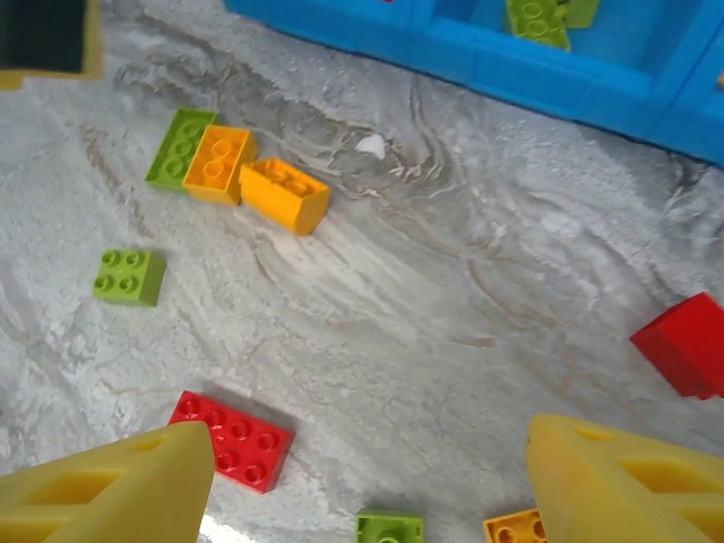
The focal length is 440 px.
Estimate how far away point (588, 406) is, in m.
0.233
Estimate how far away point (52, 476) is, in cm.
6.9
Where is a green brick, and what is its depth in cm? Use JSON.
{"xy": [129, 277], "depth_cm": 26.4}
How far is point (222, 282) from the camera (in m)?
0.281
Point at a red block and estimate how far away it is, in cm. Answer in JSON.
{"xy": [682, 342], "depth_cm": 20.9}
